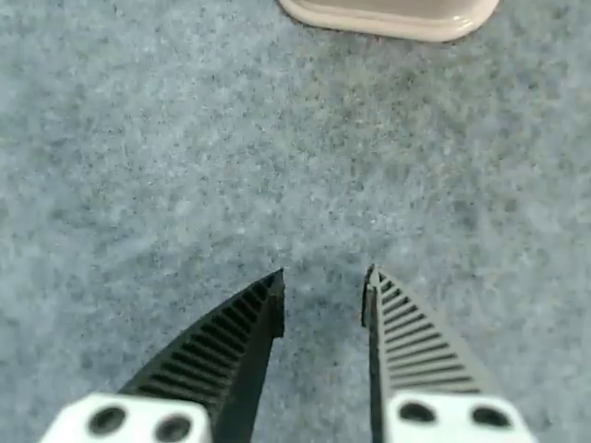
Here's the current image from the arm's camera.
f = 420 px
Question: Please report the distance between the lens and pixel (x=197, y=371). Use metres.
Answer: 0.089 meters

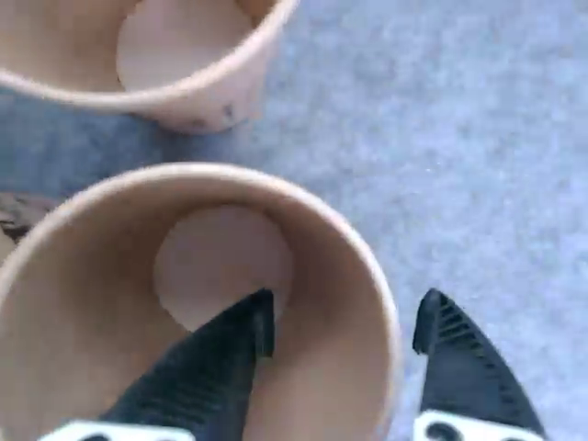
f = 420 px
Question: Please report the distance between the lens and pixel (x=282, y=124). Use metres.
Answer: 0.173 meters

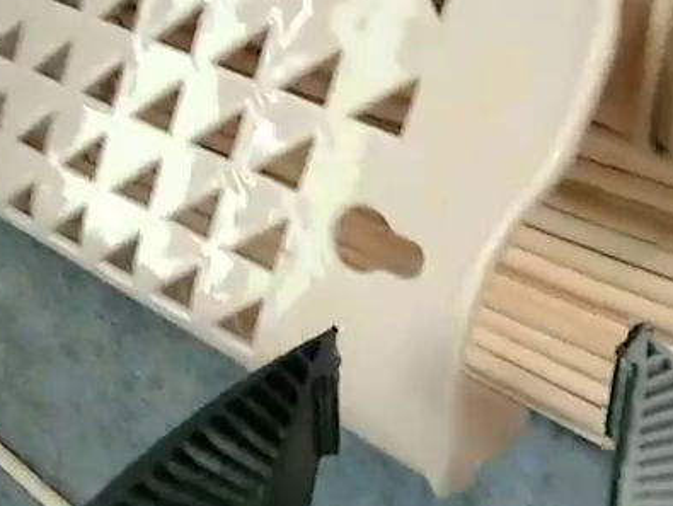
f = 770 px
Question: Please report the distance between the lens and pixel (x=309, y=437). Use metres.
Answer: 0.115 meters

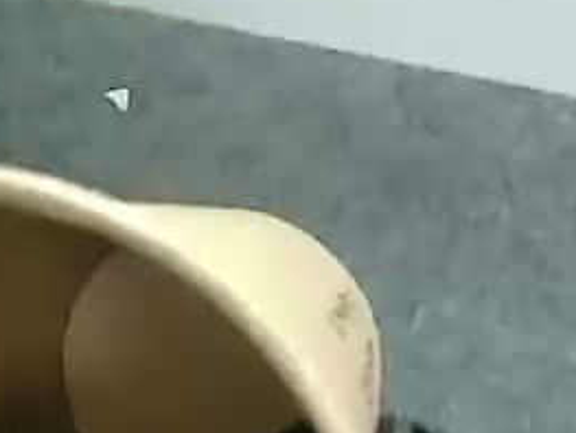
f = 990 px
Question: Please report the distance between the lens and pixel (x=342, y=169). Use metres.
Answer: 0.461 meters

